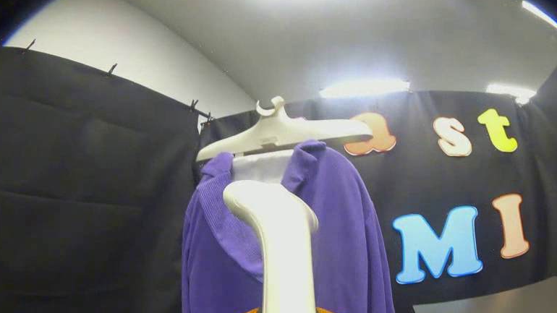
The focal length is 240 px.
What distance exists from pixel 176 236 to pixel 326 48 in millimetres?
2407

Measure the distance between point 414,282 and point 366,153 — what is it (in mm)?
627

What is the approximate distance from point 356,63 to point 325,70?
388 mm

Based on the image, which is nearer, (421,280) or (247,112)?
(421,280)

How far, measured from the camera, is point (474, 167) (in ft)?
2.434

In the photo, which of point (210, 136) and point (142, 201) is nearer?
point (142, 201)

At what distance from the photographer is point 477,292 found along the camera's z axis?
48.6 cm

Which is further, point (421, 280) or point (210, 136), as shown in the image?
point (210, 136)

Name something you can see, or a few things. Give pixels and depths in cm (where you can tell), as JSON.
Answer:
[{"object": "white hanger", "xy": [283, 132]}, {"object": "white garment steamer", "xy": [283, 277], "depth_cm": 11.1}, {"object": "purple garment", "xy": [349, 248], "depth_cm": 30.3}]

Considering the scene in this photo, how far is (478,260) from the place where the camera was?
55.5 centimetres

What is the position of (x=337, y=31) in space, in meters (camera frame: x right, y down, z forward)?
(0.545, -1.479, 2.009)

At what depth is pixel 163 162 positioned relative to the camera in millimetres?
1060

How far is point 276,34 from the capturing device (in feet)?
6.857

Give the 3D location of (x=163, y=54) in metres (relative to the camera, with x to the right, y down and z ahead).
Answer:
(-0.948, -1.054, 1.672)

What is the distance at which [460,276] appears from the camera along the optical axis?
559 mm

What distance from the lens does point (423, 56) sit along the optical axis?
209.7cm

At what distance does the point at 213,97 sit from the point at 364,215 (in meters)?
2.252

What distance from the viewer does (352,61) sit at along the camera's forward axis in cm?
245.2
